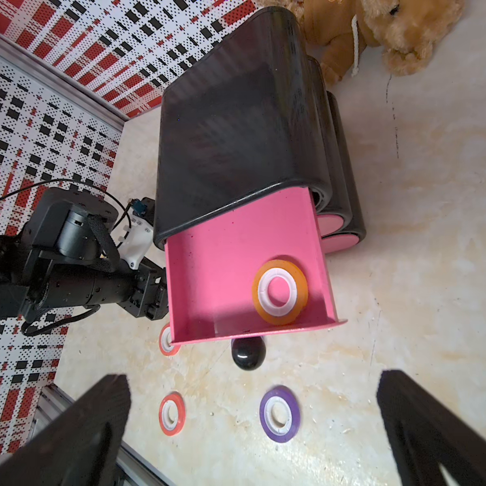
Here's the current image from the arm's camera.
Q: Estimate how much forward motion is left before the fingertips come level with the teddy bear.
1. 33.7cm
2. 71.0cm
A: 1. 33.7cm
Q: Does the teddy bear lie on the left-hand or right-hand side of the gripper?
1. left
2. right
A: 2. right
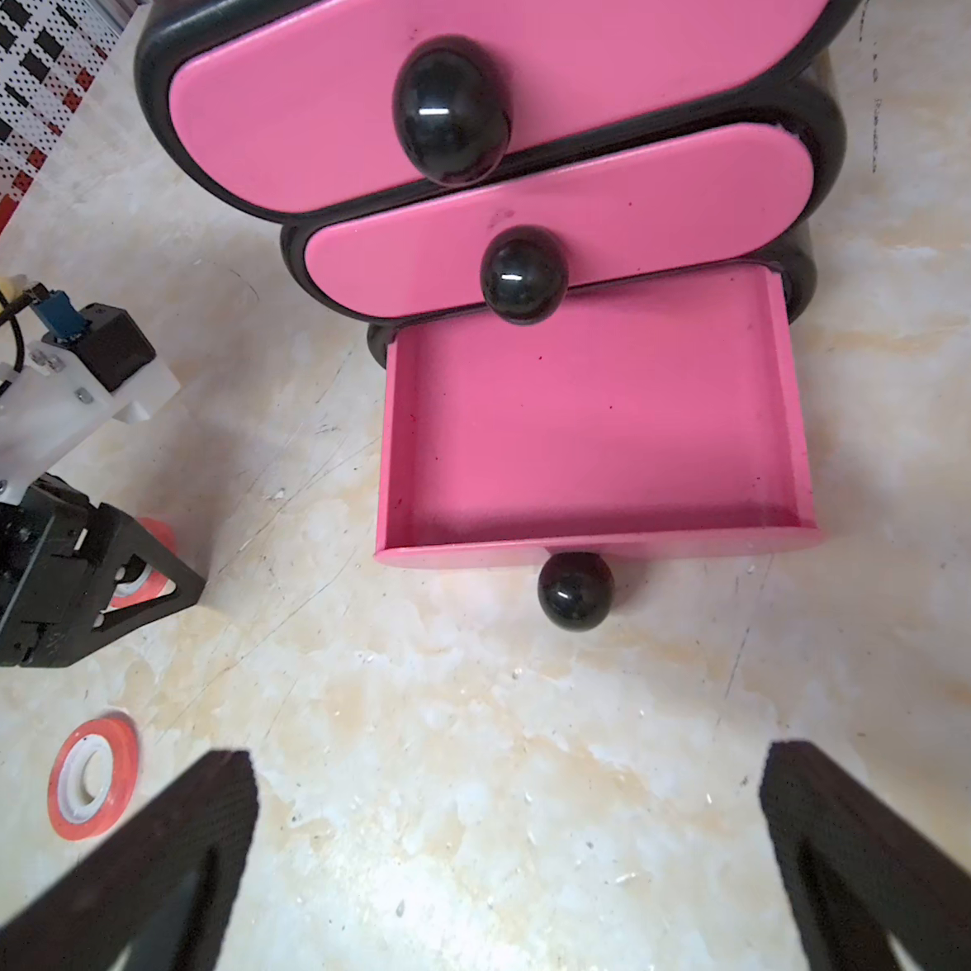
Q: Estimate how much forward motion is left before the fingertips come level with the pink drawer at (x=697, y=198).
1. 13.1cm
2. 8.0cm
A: 1. 13.1cm
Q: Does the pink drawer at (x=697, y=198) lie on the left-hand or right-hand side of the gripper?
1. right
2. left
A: 1. right
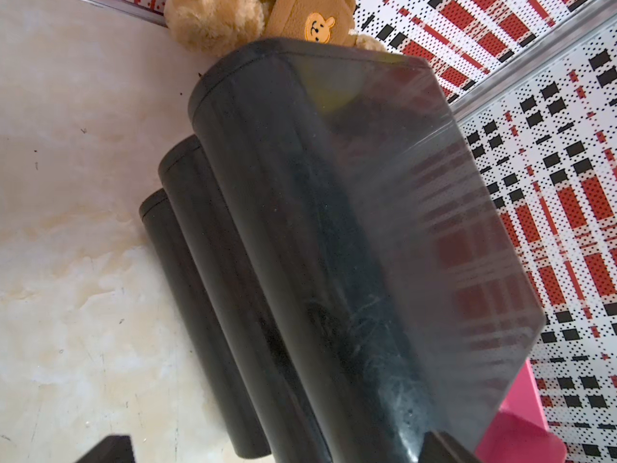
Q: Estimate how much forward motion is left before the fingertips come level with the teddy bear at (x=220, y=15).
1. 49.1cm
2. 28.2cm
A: 2. 28.2cm
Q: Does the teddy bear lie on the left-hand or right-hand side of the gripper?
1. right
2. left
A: 2. left
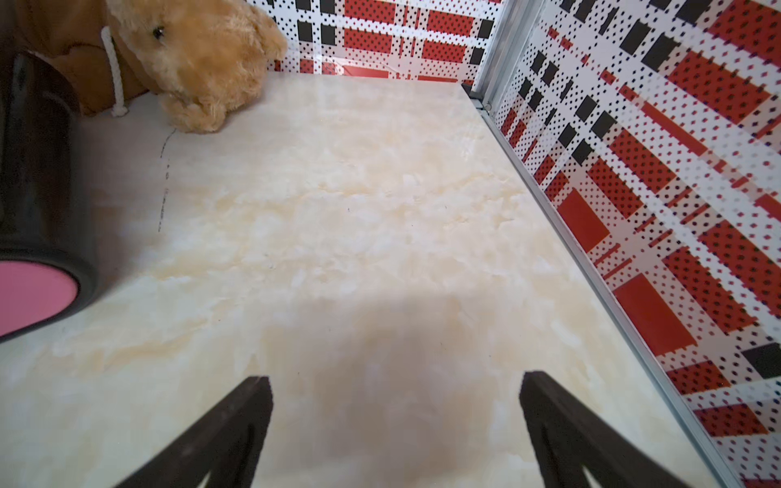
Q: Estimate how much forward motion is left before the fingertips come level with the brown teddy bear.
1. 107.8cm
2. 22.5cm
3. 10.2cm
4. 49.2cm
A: 2. 22.5cm
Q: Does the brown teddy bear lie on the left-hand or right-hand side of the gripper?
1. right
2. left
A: 2. left
